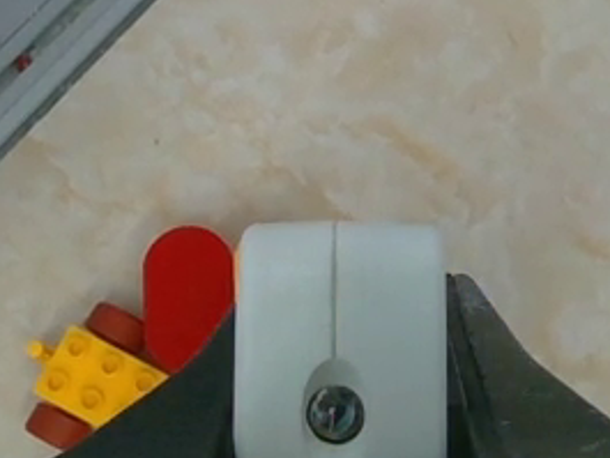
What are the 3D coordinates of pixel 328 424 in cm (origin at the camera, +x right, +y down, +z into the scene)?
(0.2, 1.8, 9.3)

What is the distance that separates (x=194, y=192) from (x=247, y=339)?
382mm

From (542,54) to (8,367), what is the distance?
299 mm

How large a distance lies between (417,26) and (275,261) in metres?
0.42

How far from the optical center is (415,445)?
0.301 ft

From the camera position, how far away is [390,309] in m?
0.09

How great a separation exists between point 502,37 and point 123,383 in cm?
25.3

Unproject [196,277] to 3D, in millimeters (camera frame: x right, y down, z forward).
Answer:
(-46, 20, 432)

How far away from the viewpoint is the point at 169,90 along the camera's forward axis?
1.595 feet

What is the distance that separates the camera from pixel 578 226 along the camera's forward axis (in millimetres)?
481

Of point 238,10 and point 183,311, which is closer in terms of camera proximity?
point 183,311

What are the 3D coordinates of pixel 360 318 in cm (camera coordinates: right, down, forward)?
(0.5, 0.8, 9.3)

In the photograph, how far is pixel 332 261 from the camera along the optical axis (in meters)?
0.10

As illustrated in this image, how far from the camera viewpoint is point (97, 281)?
0.46m

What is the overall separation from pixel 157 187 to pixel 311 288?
0.39 meters

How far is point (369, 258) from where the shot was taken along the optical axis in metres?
0.10

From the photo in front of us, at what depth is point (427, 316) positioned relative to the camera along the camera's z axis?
0.09m

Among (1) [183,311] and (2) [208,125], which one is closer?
(1) [183,311]

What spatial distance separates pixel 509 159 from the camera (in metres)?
0.49

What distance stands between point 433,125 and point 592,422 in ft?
1.30
